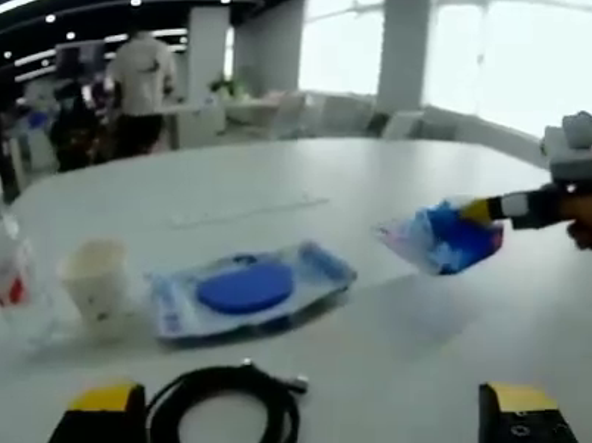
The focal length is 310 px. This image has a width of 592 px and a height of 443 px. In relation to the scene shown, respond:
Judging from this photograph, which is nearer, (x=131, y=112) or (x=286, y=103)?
(x=131, y=112)

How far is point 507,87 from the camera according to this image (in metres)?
1.883

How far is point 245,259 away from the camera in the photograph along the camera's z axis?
1.263ft

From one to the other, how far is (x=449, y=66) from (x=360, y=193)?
2469 mm

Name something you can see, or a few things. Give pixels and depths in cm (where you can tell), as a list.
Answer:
- clear plastic bottle (9, 267)
- pale paper cup (96, 281): 22.0 cm

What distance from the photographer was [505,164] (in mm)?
1290

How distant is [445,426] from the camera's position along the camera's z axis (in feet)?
0.597

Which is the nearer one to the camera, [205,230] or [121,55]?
[205,230]

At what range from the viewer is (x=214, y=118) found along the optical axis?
3.005m

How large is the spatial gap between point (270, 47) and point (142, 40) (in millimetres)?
3611

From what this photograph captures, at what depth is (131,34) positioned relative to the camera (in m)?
1.957

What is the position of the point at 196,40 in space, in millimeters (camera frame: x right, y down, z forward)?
(-1798, -3303, 4780)

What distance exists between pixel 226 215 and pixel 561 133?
0.492 m

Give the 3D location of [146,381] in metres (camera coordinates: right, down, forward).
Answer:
(-0.127, 0.129, 0.215)

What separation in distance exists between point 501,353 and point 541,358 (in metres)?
0.055

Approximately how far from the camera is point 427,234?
0.984 ft

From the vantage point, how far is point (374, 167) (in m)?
0.874
